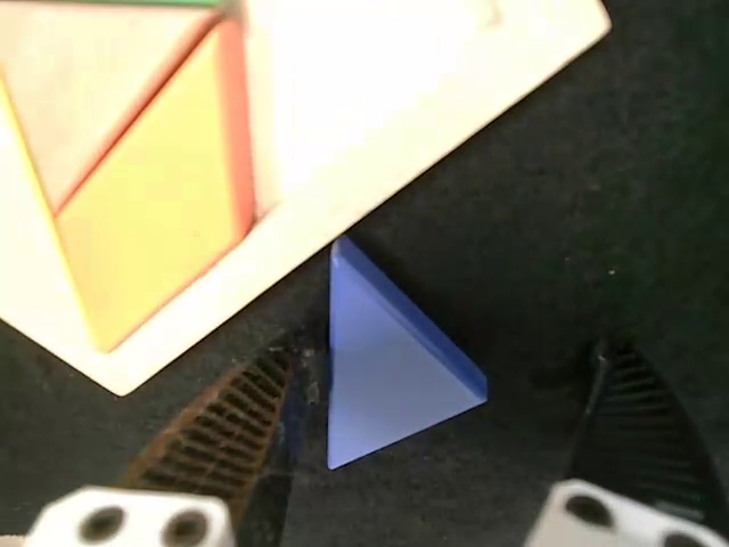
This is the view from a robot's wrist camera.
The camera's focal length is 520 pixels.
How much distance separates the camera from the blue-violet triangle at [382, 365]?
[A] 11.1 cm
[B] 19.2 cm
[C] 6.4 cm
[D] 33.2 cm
[A]
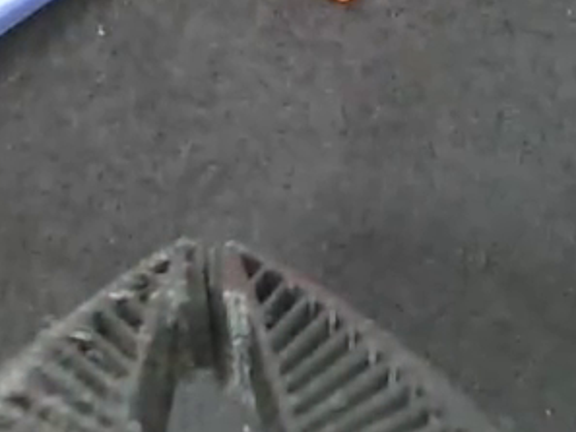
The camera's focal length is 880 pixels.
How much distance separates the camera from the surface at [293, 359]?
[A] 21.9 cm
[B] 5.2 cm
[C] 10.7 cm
[C]
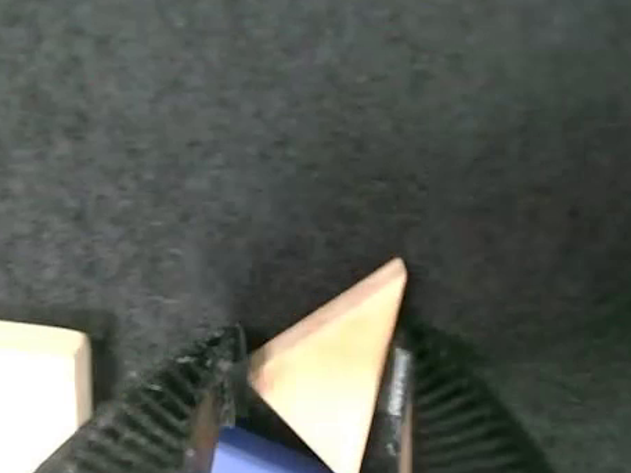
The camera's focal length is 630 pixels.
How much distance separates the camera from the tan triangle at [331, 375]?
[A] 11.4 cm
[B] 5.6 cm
[A]
